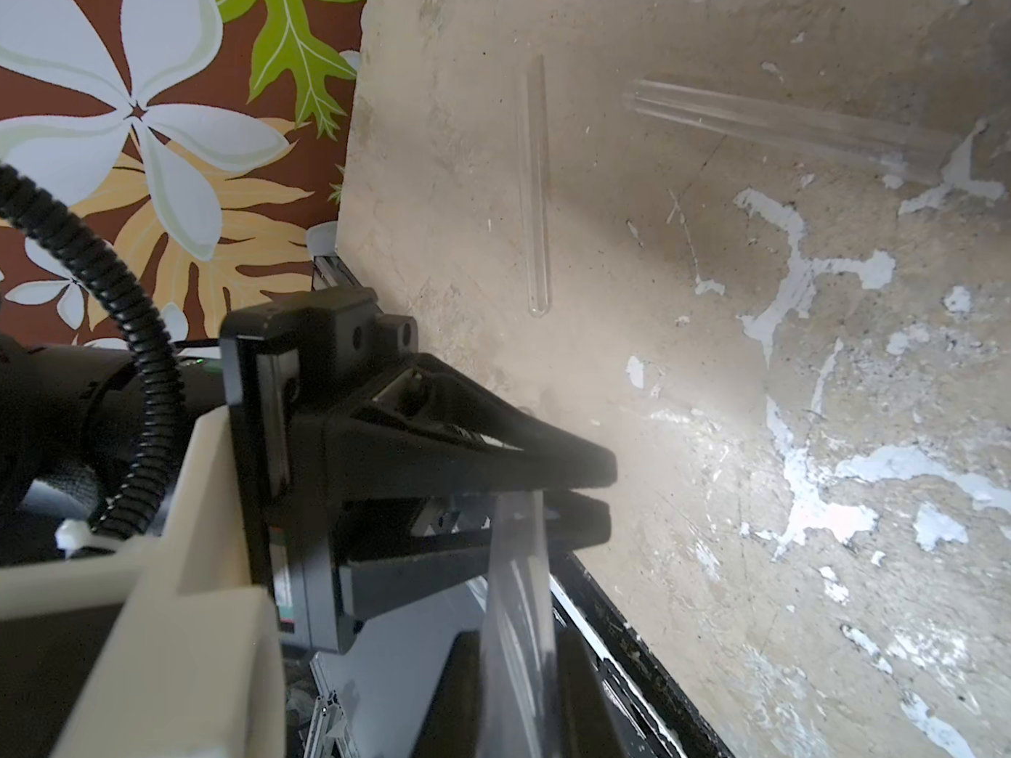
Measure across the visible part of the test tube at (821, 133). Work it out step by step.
Real size: about 14.9 cm
Opposite edges: (624, 92), (945, 160)
Size in pixels = sqrt((945 - 624)^2 + (160 - 92)^2) = 328 px
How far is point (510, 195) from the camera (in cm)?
34.8
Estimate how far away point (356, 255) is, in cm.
55.9
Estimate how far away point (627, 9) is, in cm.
26.3
